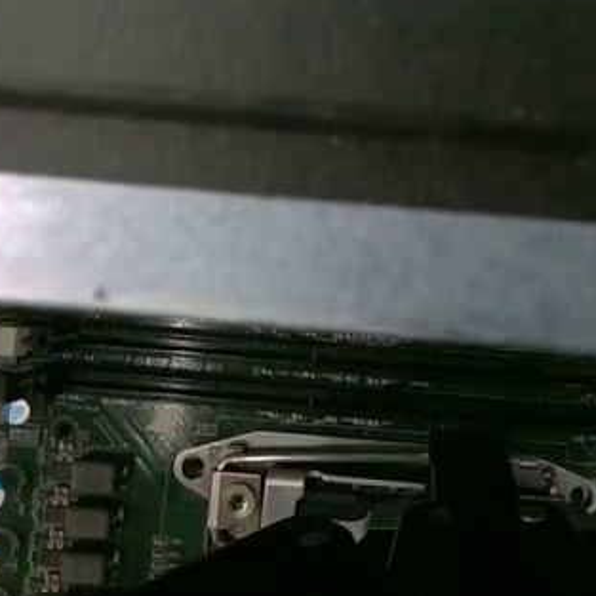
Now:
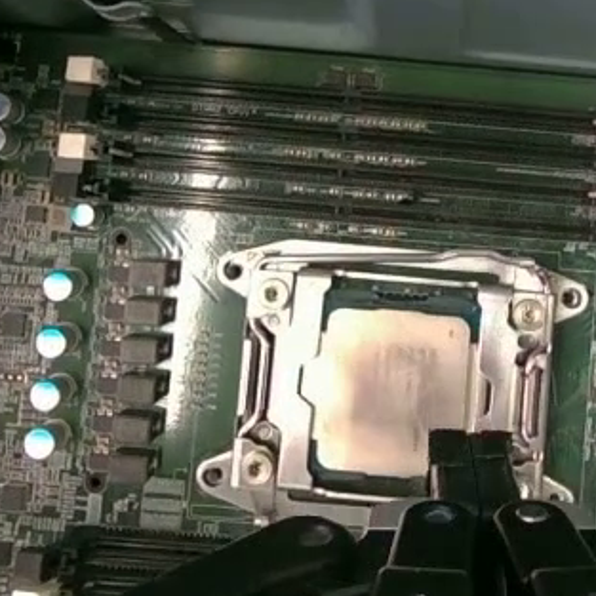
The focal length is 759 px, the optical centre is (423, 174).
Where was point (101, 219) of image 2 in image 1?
[41, 410]
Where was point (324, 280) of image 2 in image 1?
[297, 484]
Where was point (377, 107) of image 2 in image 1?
hidden
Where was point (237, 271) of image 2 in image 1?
[197, 467]
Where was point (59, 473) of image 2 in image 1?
out of view
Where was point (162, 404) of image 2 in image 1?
out of view
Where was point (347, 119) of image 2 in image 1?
hidden
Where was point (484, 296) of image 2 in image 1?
hidden
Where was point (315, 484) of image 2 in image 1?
out of view
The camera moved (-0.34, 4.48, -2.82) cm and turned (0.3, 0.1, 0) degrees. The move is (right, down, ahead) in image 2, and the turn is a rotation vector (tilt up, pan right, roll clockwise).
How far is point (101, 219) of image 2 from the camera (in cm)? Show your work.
Match in image 1: (41, 410)
Lens distortion: small
Without the rotation = (41, 410) rotated by (-0.3, -0.1, 0) degrees = (39, 415)
Shift in y = 415 - 219 = 196 px
Pixels from centre = 415 - 174 = 241 px
Depth = (focal length * move down - pixels from centre * move ahead) / shift = (759 * 4.48 - 241 * (-2.82)) / 196 = (3400.32 - (-679.62)) / 196 = 4079.94 / 196 = 20.8 cm
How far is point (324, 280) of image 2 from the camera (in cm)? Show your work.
Match in image 1: (297, 484)
Lens distortion: small
Without the rotation = (297, 484) rotated by (-0.3, -0.1, 0) degrees = (295, 489)
Shift in y = 489 - 280 = 209 px
Pixels from centre = 489 - 174 = 315 px
Depth = (focal length * move down - pixels from centre * move ahead) / shift = (759 * 4.48 - 315 * (-2.82)) / 209 = (3400.32 - (-888.3)) / 209 = 4288.62 / 209 = 20.5 cm
